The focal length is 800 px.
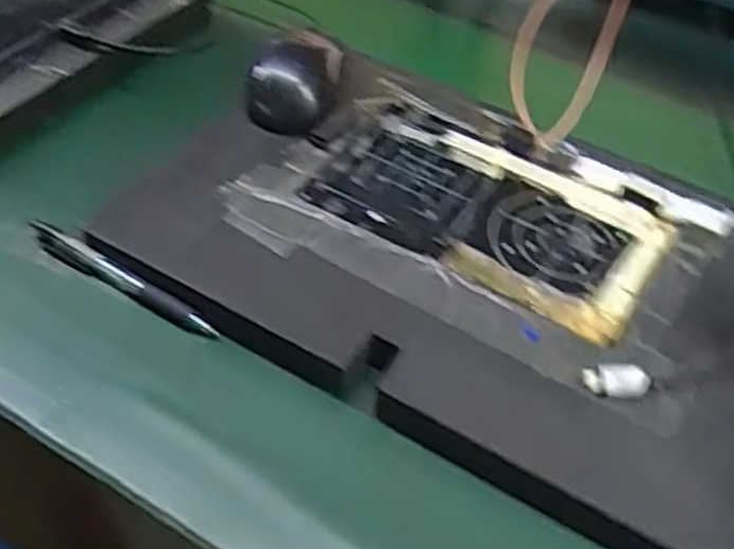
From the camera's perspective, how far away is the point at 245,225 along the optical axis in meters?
0.478

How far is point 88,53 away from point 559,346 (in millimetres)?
388

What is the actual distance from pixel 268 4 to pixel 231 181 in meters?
0.237

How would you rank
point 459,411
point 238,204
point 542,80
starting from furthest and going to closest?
point 542,80 → point 238,204 → point 459,411

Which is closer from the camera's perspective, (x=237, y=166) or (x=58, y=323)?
(x=58, y=323)

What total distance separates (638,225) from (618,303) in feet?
0.222

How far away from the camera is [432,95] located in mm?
582

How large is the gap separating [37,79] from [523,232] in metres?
0.349

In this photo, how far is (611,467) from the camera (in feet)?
1.266

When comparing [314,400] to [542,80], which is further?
[542,80]

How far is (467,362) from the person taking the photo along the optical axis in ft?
1.375

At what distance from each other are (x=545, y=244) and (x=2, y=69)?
384mm

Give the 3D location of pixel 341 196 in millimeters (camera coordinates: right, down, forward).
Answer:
(-16, -48, 496)

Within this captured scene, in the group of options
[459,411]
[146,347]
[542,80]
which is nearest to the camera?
[459,411]

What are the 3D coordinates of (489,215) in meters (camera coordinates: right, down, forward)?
(0.076, -0.037, 0.499)

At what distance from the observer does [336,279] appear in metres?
0.453

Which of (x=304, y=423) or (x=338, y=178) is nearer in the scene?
(x=304, y=423)

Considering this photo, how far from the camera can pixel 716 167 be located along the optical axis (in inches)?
26.60

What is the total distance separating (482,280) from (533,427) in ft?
0.320

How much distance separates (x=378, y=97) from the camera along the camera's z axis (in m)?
0.571

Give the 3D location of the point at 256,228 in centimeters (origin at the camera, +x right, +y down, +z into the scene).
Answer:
(-6.5, -2.7, 47.6)

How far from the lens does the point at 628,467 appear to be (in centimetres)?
38.7

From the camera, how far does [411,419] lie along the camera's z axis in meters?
0.408
